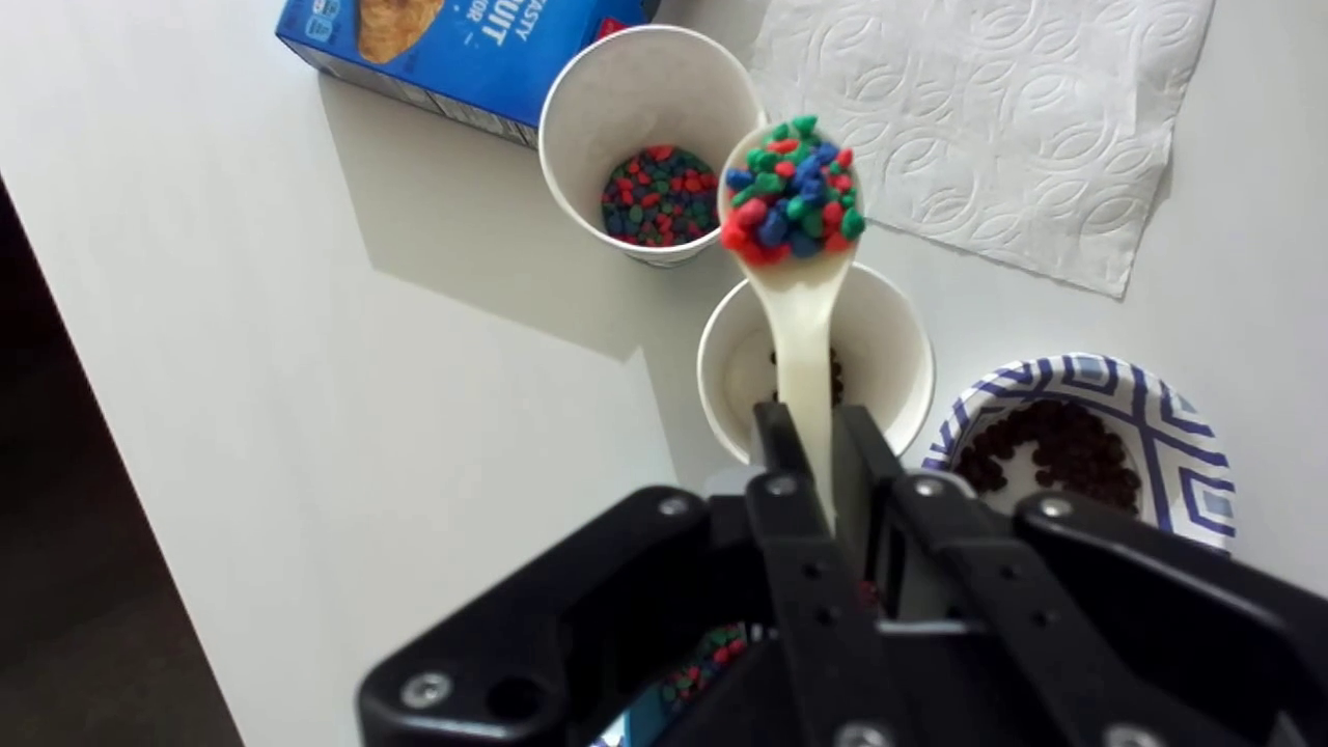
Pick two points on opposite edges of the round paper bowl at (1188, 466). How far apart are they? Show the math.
Actual size ~ 13.1 cm
Edge pixels: (950, 415), (1229, 466)
Apparent size = sqrt((1229 - 950)**2 + (466 - 415)**2) = 284 px
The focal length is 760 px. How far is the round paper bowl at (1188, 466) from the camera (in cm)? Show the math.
Depth = focal length * actual size / apparent size = 760 * 13.1 / 284 = 35.1 cm
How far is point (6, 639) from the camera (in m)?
1.17
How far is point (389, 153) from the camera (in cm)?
40.9
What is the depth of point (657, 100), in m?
0.34
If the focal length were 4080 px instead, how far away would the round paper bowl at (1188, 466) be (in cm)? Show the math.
Depth = focal length * actual size / apparent size = 4080 * 13.1 / 284 = 188.2 cm
